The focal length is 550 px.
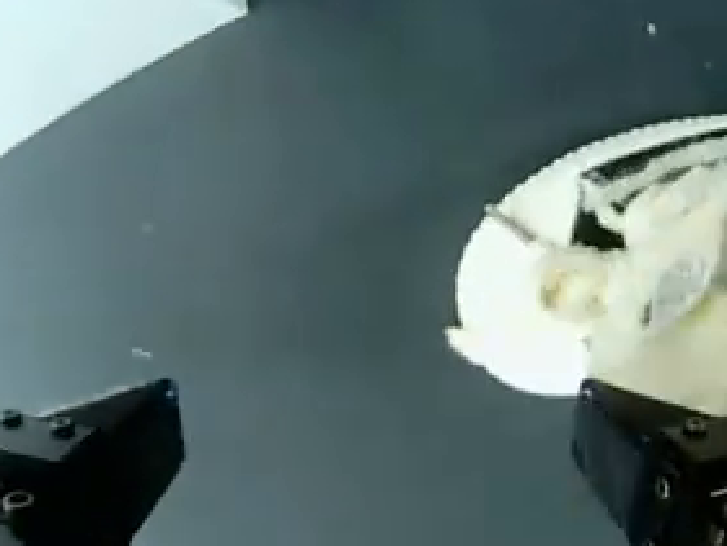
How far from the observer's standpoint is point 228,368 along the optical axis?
290 millimetres

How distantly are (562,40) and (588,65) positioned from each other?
1.7 cm

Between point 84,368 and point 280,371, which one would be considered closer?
point 280,371

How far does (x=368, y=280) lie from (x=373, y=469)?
0.096 m

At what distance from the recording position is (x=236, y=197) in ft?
0.924

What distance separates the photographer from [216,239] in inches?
11.31

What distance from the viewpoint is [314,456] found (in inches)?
10.87

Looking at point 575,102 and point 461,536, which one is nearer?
point 575,102

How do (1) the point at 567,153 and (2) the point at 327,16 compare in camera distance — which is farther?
(2) the point at 327,16

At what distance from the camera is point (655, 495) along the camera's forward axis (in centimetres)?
7.3

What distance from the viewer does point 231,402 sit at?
0.291 metres

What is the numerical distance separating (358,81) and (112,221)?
176 mm

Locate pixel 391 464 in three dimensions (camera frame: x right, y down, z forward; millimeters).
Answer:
(14, 96, 262)

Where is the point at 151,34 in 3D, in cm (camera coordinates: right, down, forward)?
(-11.9, -12.8, 26.6)

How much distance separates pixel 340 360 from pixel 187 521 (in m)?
0.159

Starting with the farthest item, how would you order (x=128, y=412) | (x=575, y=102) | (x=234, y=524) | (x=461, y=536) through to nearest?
(x=234, y=524) → (x=461, y=536) → (x=575, y=102) → (x=128, y=412)

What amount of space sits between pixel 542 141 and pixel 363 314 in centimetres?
11.5

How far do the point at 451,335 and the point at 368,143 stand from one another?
98 mm

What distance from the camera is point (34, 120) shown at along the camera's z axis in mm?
321

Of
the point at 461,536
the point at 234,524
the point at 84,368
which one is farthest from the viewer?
the point at 84,368

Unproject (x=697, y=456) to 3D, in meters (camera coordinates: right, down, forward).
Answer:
(0.048, 0.029, 0.067)

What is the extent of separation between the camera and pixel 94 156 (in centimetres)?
31.7

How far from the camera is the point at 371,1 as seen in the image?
251mm
